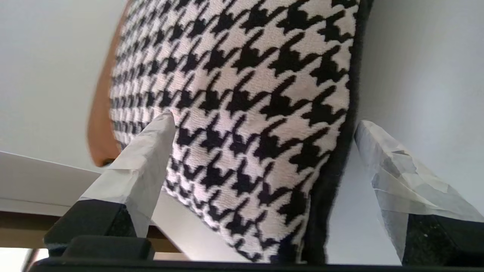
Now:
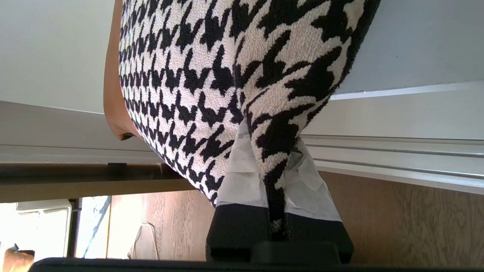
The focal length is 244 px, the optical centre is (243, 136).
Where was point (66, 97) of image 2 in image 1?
[50, 144]
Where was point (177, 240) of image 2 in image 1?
out of view
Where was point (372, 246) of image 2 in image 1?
out of view
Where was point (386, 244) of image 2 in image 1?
out of view
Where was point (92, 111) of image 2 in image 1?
[76, 162]
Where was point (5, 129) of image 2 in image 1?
out of view
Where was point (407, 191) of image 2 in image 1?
out of view
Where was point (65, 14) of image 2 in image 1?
[76, 57]
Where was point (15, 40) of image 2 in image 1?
[10, 79]
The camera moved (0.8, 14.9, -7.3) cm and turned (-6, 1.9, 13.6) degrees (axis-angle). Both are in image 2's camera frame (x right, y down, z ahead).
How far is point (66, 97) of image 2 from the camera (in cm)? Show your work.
Same point in image 1: (50, 144)
Lens distortion: small
With the camera's turn undone = (50, 144) rotated by (6, -1.9, -13.6) degrees = (43, 166)
Shift in y = 166 - 97 = 69 px
Pixels from centre = 166 - 136 = 30 px
Depth = (focal length · move down - pixels from centre · move ahead) / shift = (244 · 14.9 - 30 · (-7.3)) / 69 = (3635.6 - (-219)) / 69 = 3854.6 / 69 = 55.9 cm
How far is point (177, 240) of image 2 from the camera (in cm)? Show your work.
Same point in image 1: out of view, so can't triangulate
Depth ≈ 166.4 cm
